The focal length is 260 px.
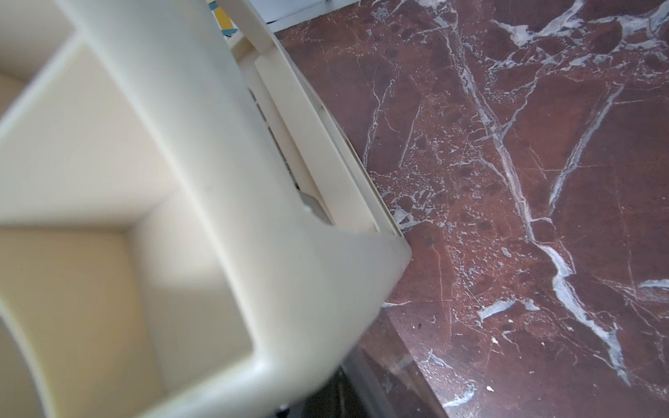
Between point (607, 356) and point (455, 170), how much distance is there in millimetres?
188

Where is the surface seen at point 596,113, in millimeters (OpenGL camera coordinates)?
(234, 80, -236)

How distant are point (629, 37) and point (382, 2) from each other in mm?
237

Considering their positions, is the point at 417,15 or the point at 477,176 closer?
the point at 477,176

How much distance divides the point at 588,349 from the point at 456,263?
0.381 ft

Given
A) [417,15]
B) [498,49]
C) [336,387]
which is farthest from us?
[417,15]

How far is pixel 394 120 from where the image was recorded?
0.963 feet

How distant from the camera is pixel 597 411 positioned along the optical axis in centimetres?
21.5

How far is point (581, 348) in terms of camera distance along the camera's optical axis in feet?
0.729

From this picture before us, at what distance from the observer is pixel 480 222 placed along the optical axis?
256 mm

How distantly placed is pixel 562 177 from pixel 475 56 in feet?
0.456

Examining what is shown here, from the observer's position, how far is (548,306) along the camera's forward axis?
0.232 m

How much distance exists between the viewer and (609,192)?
22.7 centimetres

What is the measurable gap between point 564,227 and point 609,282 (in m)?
0.051

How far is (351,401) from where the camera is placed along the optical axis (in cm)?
6.8

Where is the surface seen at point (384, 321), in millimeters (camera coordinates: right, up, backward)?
(52, -110, -274)

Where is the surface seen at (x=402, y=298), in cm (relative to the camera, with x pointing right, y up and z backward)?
(7.0, -8.6, -27.1)

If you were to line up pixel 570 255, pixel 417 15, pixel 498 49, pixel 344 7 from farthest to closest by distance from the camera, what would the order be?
pixel 344 7 → pixel 417 15 → pixel 498 49 → pixel 570 255

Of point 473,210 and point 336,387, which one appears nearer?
point 336,387

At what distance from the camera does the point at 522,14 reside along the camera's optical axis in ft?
0.864

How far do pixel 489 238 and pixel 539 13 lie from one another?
0.212 meters

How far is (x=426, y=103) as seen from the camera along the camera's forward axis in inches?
11.20

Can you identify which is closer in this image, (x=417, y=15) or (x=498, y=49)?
(x=498, y=49)
